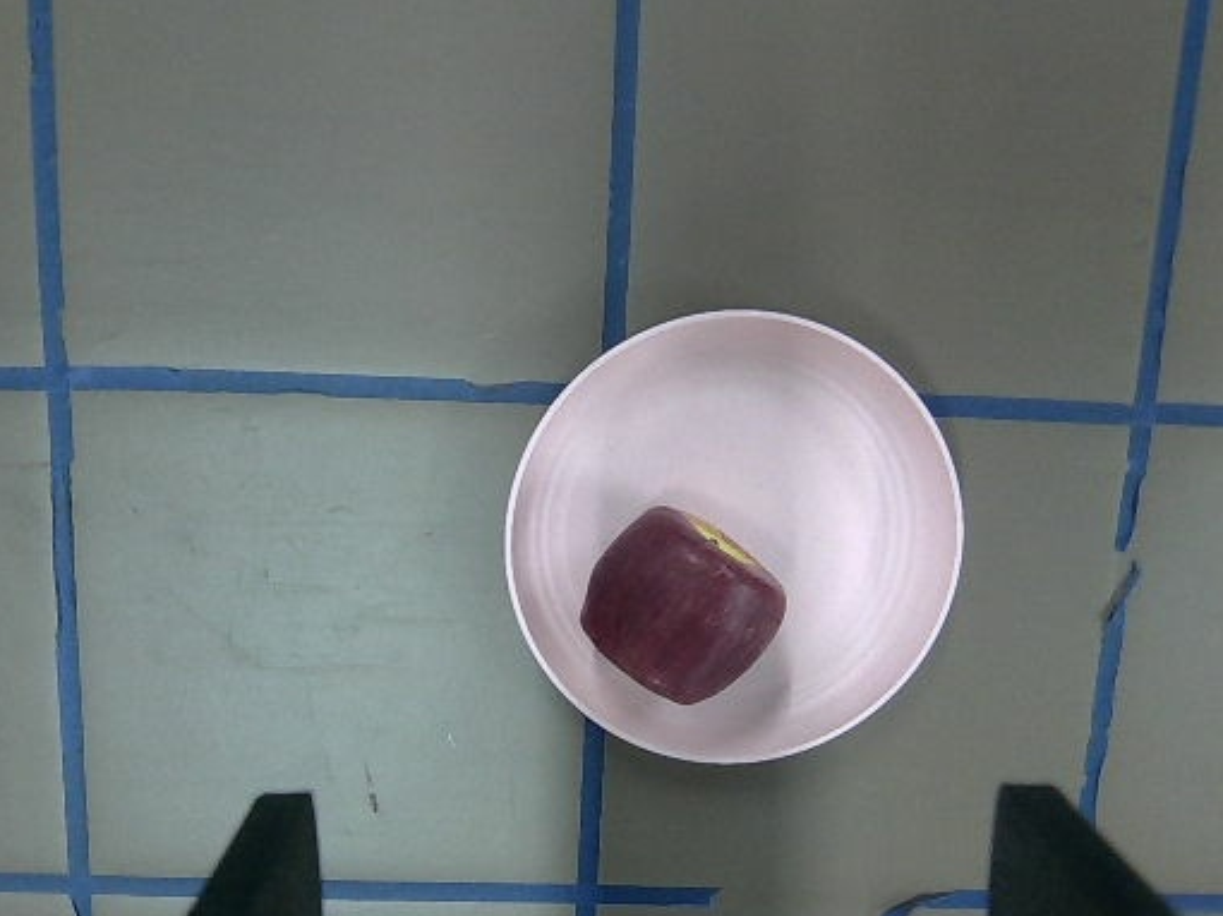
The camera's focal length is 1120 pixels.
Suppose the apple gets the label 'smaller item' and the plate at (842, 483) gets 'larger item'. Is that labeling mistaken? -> no
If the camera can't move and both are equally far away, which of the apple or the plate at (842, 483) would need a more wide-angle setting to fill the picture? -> the plate
